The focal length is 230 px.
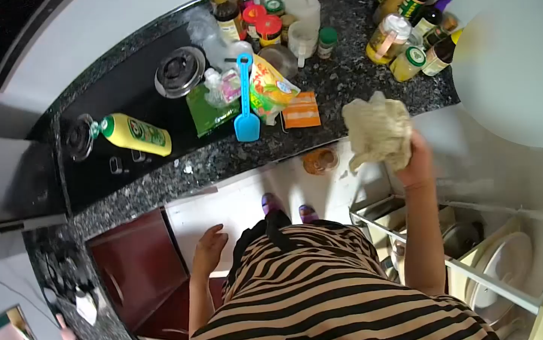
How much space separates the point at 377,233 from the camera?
1016 mm

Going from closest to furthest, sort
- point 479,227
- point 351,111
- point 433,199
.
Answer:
point 433,199 → point 351,111 → point 479,227

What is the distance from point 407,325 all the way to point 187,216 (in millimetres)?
1450

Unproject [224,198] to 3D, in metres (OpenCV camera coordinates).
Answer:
(-0.285, 0.166, 1.372)

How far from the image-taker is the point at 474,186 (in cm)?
78.5

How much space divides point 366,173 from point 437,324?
128.8cm

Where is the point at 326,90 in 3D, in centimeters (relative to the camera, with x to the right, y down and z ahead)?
(14.5, -21.9, 59.4)

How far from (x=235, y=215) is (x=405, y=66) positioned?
1.168 meters

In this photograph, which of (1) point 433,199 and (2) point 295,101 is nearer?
(1) point 433,199

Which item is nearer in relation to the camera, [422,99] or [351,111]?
[351,111]

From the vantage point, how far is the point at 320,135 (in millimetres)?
590

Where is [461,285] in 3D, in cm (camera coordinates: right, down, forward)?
(45.0, 26.7, 35.7)

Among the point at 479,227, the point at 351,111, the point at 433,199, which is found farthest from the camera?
the point at 479,227

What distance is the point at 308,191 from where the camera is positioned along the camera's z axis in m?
1.404

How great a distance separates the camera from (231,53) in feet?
1.771

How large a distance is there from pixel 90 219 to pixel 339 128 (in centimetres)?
89.9

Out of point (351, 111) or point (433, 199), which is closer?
point (433, 199)

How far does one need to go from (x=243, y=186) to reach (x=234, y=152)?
31.12 inches

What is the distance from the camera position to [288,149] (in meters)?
0.593

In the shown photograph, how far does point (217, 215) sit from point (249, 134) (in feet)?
2.989

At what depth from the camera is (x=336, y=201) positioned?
140.4 cm

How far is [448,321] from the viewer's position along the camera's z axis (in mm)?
139

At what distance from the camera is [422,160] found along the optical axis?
0.343m
